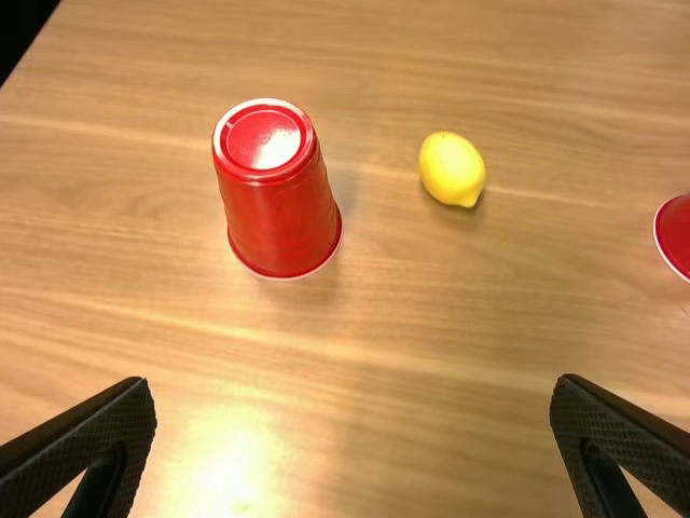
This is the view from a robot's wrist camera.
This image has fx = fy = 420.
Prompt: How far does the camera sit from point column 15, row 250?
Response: 33.6 cm

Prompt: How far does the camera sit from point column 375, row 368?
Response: 30.4 cm

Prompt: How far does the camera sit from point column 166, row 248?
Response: 34.0 cm

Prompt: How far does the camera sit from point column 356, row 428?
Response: 28.7 cm

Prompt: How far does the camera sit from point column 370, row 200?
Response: 36.3 cm

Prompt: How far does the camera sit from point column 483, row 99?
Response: 41.3 cm

